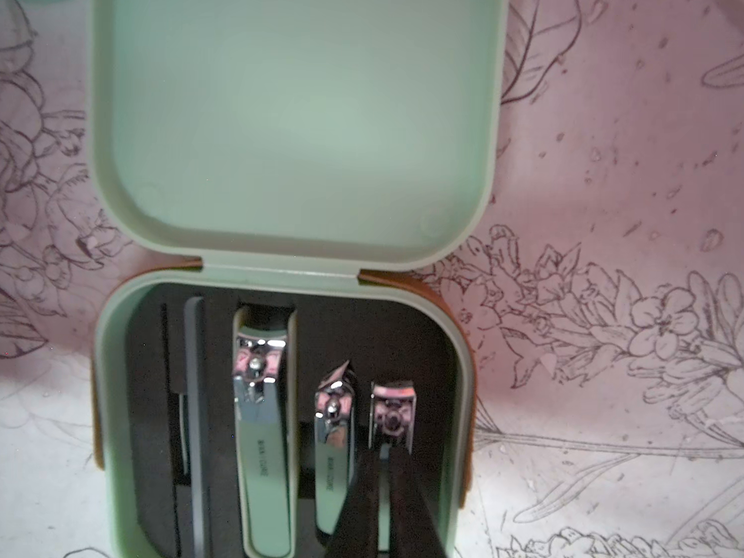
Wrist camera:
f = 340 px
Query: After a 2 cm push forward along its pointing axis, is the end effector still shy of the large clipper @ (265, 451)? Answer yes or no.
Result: no
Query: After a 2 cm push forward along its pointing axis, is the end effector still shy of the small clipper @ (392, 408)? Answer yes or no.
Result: no
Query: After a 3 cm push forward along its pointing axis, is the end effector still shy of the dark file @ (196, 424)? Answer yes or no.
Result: no
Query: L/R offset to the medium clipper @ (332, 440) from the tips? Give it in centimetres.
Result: left by 1.6
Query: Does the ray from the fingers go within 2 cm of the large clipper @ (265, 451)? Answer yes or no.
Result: no
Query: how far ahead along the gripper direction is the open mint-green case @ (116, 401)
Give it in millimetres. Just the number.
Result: 14
